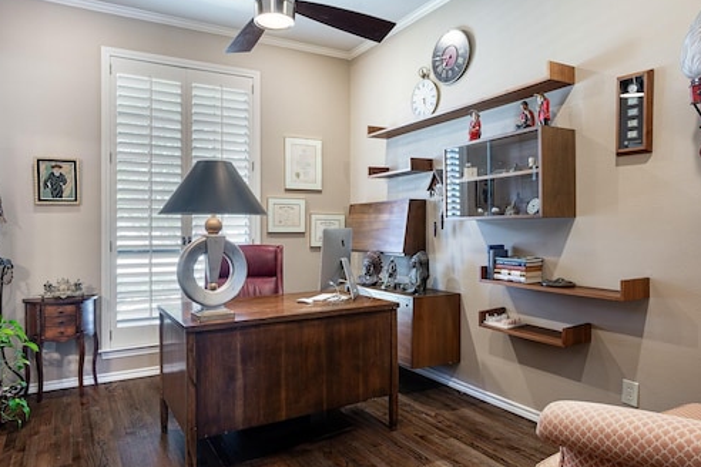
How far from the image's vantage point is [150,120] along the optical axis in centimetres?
398

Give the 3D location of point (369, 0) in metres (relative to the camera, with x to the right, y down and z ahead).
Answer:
(0.15, -1.90, 3.94)

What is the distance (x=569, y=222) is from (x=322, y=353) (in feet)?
5.62

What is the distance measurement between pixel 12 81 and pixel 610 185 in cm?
424

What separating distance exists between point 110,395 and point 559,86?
3.85 metres

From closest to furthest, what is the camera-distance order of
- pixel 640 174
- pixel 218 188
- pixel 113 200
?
1. pixel 218 188
2. pixel 640 174
3. pixel 113 200

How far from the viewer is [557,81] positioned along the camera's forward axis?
289 cm

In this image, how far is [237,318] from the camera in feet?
7.92

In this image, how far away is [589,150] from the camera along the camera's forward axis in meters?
2.87

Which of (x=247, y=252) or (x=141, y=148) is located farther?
(x=141, y=148)

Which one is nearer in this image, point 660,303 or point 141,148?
point 660,303

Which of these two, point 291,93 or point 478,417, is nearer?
point 478,417

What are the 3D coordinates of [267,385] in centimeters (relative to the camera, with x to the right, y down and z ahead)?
(-46, 83, 247)

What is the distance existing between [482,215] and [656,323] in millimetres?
1218

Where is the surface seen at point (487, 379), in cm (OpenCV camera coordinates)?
(102, 110, 349)

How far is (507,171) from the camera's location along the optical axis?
10.2 feet

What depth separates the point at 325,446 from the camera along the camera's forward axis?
8.81 feet

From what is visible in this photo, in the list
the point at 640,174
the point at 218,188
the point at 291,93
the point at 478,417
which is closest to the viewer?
the point at 218,188

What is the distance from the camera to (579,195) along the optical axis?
2.92 meters

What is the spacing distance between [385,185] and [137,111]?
233 centimetres

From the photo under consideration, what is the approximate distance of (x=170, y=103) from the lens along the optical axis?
13.4ft

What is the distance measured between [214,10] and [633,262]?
365 centimetres

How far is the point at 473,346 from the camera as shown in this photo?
3.62 m
